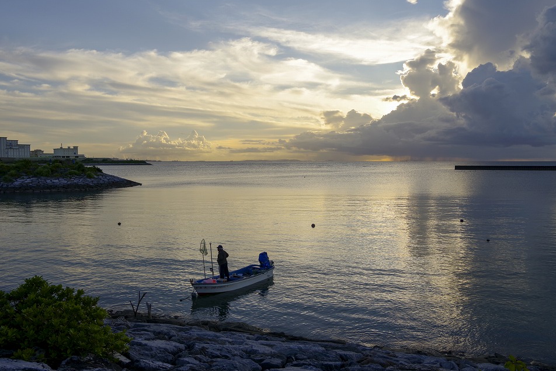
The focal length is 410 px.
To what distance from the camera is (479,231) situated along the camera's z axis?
46968 millimetres

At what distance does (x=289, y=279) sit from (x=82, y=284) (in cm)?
1359

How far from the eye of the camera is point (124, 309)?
21971 millimetres

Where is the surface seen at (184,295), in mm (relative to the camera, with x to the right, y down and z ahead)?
(-5765, 6797, 25063)

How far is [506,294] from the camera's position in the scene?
2546 centimetres

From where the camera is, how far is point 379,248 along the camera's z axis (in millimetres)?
38251

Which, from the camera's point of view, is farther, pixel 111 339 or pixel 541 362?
pixel 541 362

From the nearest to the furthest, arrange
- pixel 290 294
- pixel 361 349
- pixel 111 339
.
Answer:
pixel 111 339 → pixel 361 349 → pixel 290 294

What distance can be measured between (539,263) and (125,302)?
101 feet

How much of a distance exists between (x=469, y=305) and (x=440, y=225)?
29.6m

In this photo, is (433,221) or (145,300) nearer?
(145,300)

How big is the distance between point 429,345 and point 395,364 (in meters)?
4.76

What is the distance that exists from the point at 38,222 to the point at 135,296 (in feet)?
111

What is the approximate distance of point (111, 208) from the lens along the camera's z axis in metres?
66.1

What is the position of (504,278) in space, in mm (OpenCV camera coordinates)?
(15876, 6506, 28762)

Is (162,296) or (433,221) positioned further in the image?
(433,221)

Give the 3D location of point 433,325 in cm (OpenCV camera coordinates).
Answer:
(793, 712, 2091)

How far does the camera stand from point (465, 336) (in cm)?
1969

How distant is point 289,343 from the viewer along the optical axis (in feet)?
54.8

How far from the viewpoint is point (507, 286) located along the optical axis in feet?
88.5

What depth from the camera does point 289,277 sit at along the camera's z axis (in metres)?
29.0

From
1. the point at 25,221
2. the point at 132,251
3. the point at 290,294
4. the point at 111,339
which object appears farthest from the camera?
the point at 25,221

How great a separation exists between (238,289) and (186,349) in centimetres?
1246
